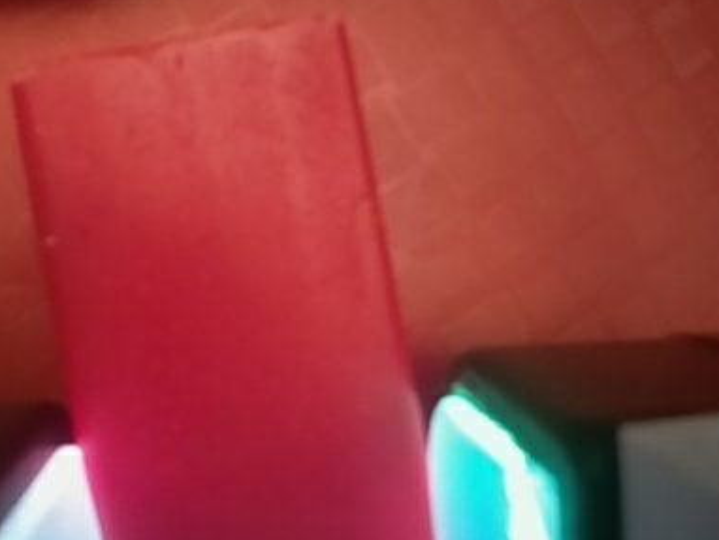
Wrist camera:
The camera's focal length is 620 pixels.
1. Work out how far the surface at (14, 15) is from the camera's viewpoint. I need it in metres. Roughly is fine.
Somewhere near 0.06 metres.
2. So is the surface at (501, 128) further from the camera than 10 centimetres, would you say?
no
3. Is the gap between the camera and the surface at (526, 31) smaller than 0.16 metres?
yes
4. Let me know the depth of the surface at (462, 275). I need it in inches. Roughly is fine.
3 inches.
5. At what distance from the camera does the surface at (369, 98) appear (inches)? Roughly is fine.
About 3 inches.
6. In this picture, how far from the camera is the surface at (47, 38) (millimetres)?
The camera is 59 millimetres from the surface at (47, 38).
